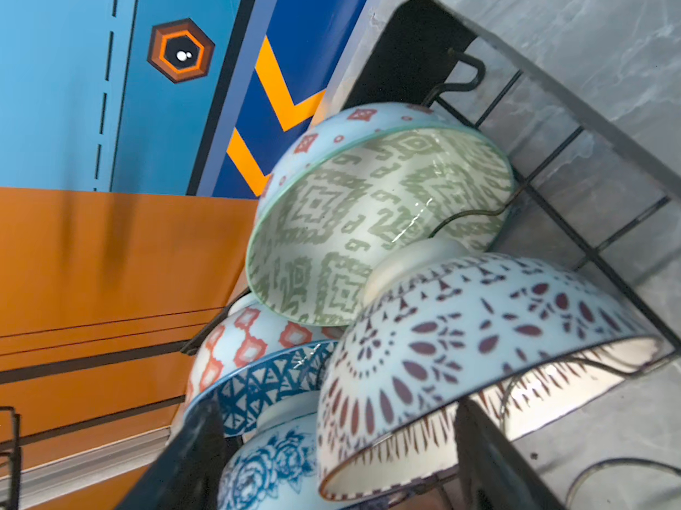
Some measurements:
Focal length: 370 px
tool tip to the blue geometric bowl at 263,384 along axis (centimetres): 7
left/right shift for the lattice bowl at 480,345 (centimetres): right: 3
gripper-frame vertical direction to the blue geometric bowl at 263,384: down
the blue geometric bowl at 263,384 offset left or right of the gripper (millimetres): left: 37
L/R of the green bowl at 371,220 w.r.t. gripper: right
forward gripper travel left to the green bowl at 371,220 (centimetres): 12
